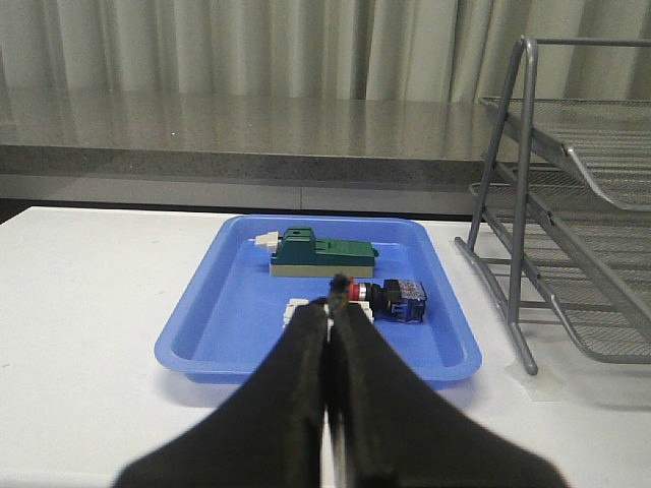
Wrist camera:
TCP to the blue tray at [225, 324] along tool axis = 0.30 m
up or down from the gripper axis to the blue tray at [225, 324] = Down
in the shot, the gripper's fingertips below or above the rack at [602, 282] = Below
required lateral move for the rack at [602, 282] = Right
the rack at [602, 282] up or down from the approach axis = Down
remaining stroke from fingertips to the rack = 0.19 m
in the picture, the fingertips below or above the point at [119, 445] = Above
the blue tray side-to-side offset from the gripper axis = Left: 0.09 m
